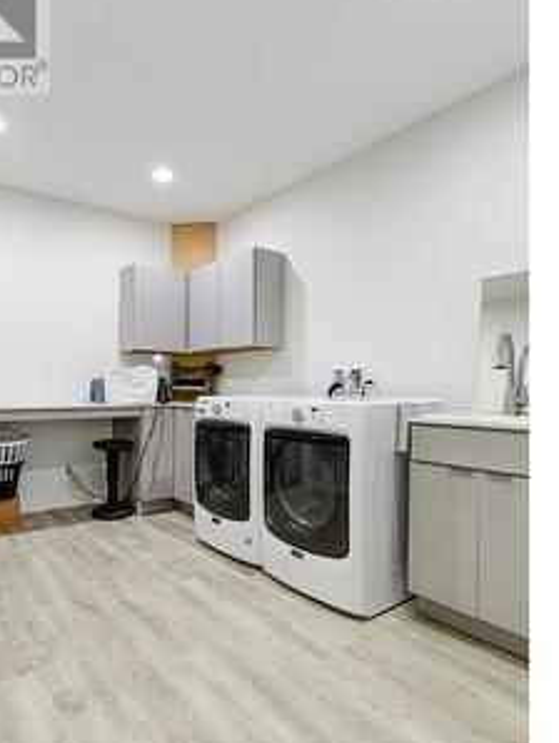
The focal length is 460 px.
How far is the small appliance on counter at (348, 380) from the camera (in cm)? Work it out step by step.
Opposite edges: (326, 387), (377, 387)
Physical size ≈ 29.5 cm
Size in the image = 377 - 326 = 51 px
Depth = focal length · physical size / size in the image = 460 · 29.5 / 51 = 266.1 cm
